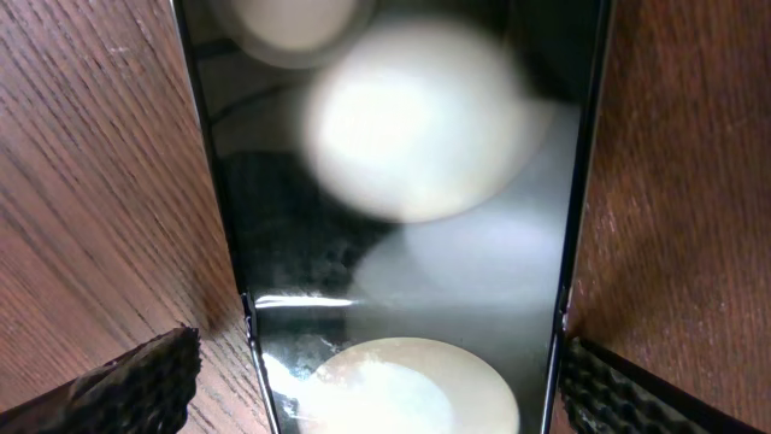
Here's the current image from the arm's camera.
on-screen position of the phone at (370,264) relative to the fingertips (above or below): Above.
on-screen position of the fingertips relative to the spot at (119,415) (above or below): Above.
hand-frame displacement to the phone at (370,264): 0.2 centimetres to the left, 2.8 centimetres up, 0.2 centimetres back.
